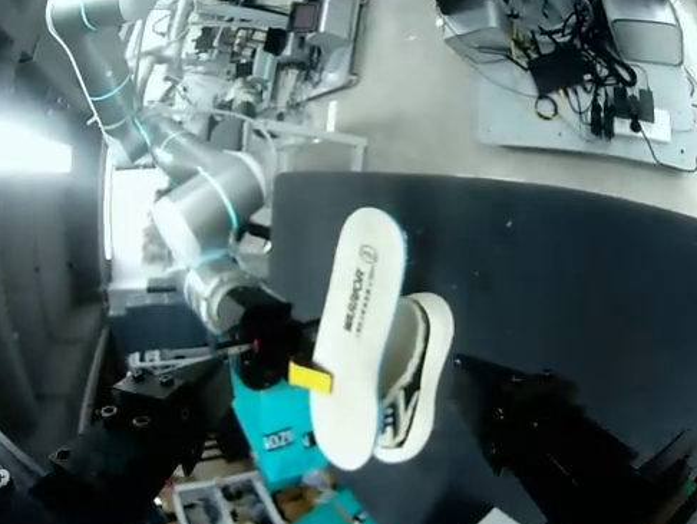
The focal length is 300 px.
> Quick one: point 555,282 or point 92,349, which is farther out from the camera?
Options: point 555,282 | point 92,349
point 92,349
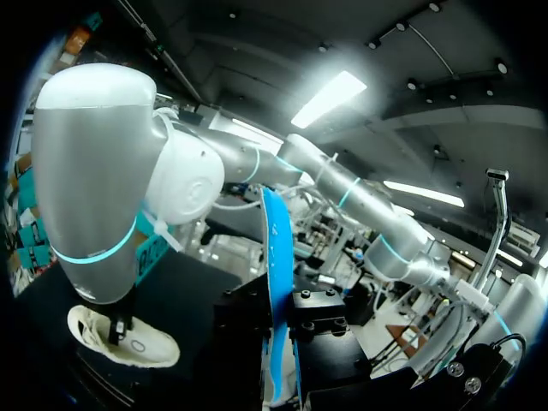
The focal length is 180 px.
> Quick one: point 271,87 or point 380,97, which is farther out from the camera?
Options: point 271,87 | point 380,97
point 271,87
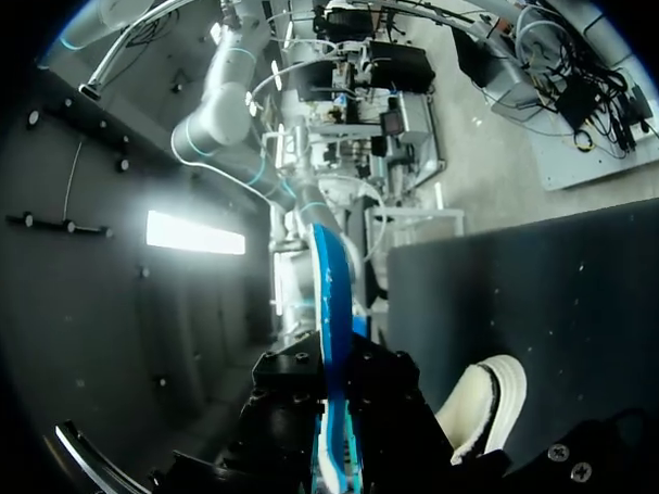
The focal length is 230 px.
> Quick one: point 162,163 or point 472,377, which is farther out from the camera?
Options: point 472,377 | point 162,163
point 162,163
